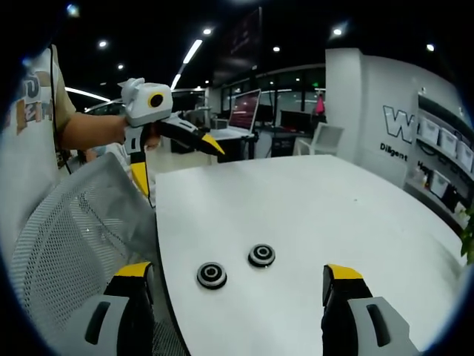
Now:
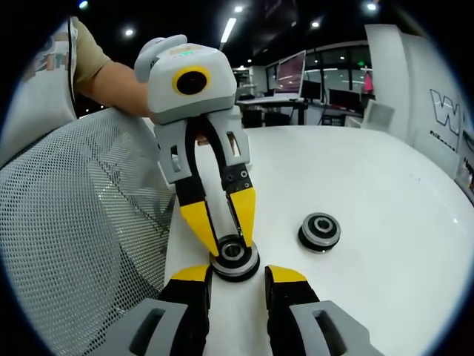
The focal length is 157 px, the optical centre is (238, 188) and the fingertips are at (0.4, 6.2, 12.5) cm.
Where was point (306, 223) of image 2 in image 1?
[252, 251]
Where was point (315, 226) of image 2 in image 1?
[257, 253]
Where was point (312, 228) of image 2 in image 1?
[256, 254]
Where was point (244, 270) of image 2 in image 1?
[218, 282]
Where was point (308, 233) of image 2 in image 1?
[253, 257]
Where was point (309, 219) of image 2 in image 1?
[254, 248]
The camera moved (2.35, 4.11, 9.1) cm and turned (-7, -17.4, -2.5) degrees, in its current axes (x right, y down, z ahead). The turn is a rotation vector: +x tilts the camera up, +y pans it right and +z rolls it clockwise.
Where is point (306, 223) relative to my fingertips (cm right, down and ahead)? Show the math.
Match in image 1: (252, 251)
Lens distortion: too large to triangulate
Estimated depth ≈ 14.1 cm
Right of the camera ≈ 6.6 cm
Down from the camera ≈ 3.5 cm
Offset = (right, down, depth) - fingertips = (6.6, 3.5, 14.1) - (0.4, 6.2, 12.5) = (6.2, -2.7, 1.6) cm
Is that point where the fingertips would close? no
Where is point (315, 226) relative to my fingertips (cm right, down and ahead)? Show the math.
Match in image 1: (257, 253)
Lens distortion: too large to triangulate
Estimated depth ≈ 13.3 cm
Right of the camera ≈ 7.2 cm
Down from the camera ≈ 3.6 cm
Offset = (right, down, depth) - fingertips = (7.2, 3.6, 13.3) - (0.4, 6.2, 12.5) = (6.8, -2.6, 0.8) cm
Is that point where the fingertips would close? no
